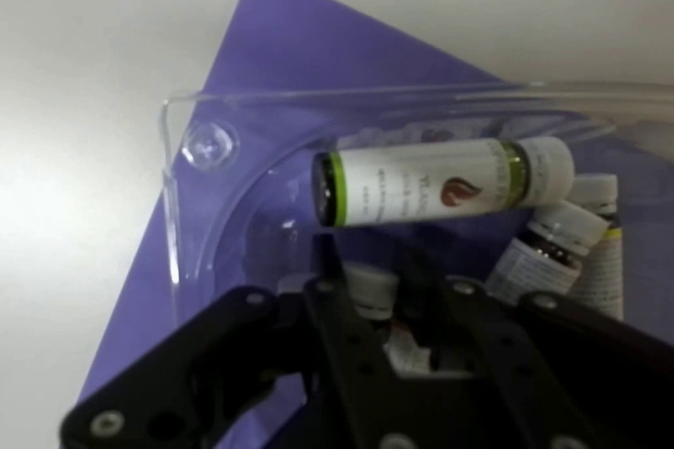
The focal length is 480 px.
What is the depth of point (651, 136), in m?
0.199
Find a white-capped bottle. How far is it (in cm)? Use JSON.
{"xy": [371, 292], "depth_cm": 14.7}
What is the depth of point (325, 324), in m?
0.103
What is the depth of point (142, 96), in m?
0.182
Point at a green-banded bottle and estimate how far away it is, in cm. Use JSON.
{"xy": [423, 184], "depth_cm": 14.6}
